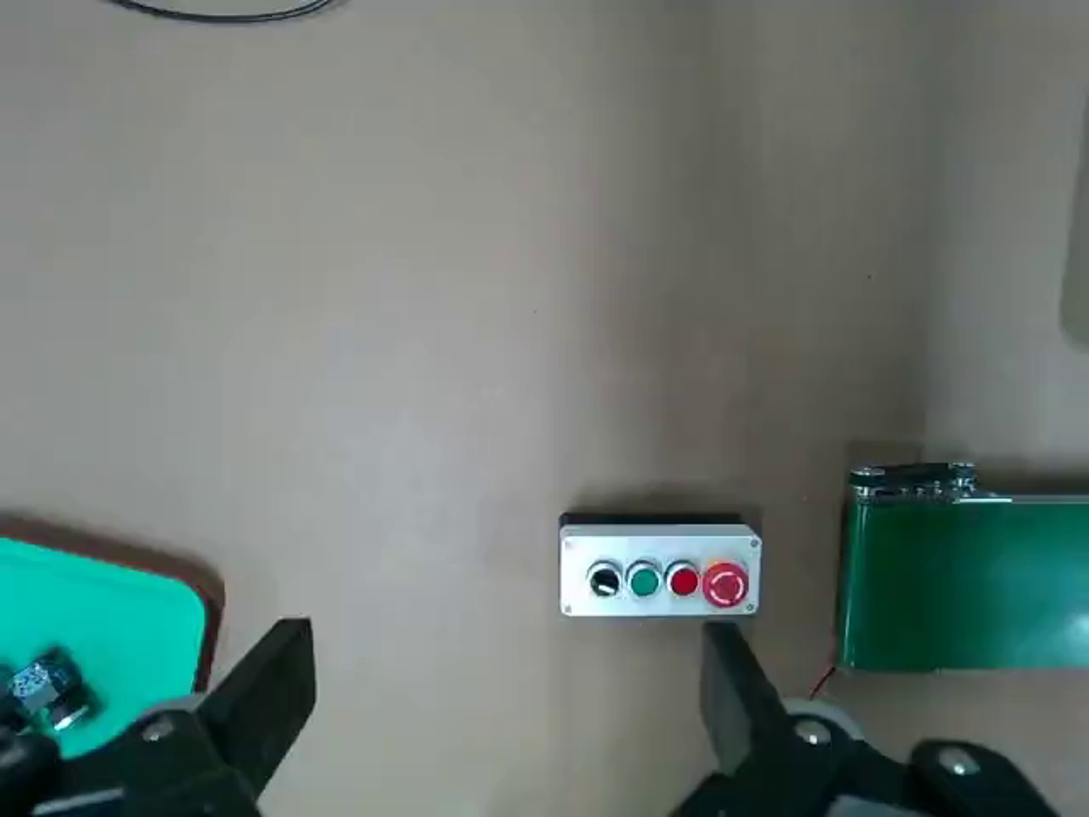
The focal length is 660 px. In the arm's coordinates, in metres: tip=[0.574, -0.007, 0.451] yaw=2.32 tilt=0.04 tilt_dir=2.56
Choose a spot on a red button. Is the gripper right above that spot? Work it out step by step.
Red button: at (724, 579)
Where the gripper would land: (528, 415)
Gap right in the image ≈ 0.162 m
Gap up in the image ≈ -0.129 m
Image right, in the arm's axes = (cos(yaw), sin(yaw)) = (cos(2.32), sin(2.32)) = (-0.681, 0.732)
Image up, in the arm's axes = (-sin(yaw), cos(yaw)) = (-0.732, -0.681)
Move = gap right × image right + gap up × image up = 0.162 × (-0.681, 0.732) + (-0.129) × (-0.732, -0.681) = (-0.016, 0.206) m
Goal = tip + move = (0.574, -0.007) + (-0.016, 0.206) = (0.558, 0.199) m
Length of the move = √((-0.016)² + 0.206²) = 0.207 m
Lined up (within 0.02 m)? 0.207 ≥ 0.02, so no
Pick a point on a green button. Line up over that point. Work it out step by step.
Green button: at (644, 582)
Where the gripper would land: (528, 415)
Gap right in the image ≈ 0.096 m
Gap up in the image ≈ -0.133 m
Image right, in the arm's axes = (cos(yaw), sin(yaw)) = (cos(2.32), sin(2.32)) = (-0.681, 0.732)
Image up, in the arm's axes = (-sin(yaw), cos(yaw)) = (-0.732, -0.681)
Move = gap right × image right + gap up × image up = 0.096 × (-0.681, 0.732) + (-0.133) × (-0.732, -0.681) = (0.032, 0.161) m
Goal = tip + move = (0.574, -0.007) + (0.032, 0.161) = (0.606, 0.154) m
Length of the move = √(0.032² + 0.161²) = 0.164 m
Lined up to begin with (within 0.02 m)? 0.164 ≥ 0.02, so no
